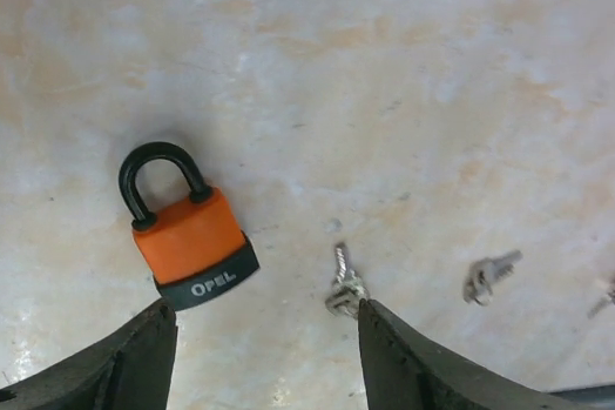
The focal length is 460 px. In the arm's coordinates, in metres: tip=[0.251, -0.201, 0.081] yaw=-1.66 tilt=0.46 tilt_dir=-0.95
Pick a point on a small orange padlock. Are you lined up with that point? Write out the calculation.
Small orange padlock: at (193, 243)
Going straight down, the gripper lands at: (223, 230)
Offset right in the picture ~ -0.014 m
Offset up in the picture ~ -0.003 m
Picture right, in the arm's axes = (cos(yaw), sin(yaw)) = (cos(-1.66), sin(-1.66)) = (-0.089, -0.996)
Picture up, in the arm's axes = (-sin(yaw), cos(yaw)) = (0.996, -0.089)
Move = offset right * picture right + offset up * picture up = -0.014 * (-0.089, -0.996) + (-0.003) * (0.996, -0.089) = (-0.002, 0.014) m
Target = tip + move = (0.251, -0.201) + (-0.002, 0.014) = (0.249, -0.187) m
Distance to move = sqrt((-0.002)**2 + 0.014**2) = 0.014 m
Lined up (within 0.02 m)? 0.014 < 0.02, so yes
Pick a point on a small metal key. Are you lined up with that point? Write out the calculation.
Small metal key: at (349, 290)
Going straight down, the gripper lands at: (223, 230)
Offset right in the picture ~ 0.077 m
Offset up in the picture ~ -0.068 m
Picture right, in the arm's axes = (cos(yaw), sin(yaw)) = (cos(-1.66), sin(-1.66)) = (-0.089, -0.996)
Picture up, in the arm's axes = (-sin(yaw), cos(yaw)) = (0.996, -0.089)
Move = offset right * picture right + offset up * picture up = 0.077 * (-0.089, -0.996) + (-0.068) * (0.996, -0.089) = (-0.075, -0.071) m
Target = tip + move = (0.251, -0.201) + (-0.075, -0.071) = (0.176, -0.272) m
Distance to move = sqrt((-0.075)**2 + (-0.071)**2) = 0.103 m
Lined up (within 0.02 m)? 0.103 >= 0.02, so no
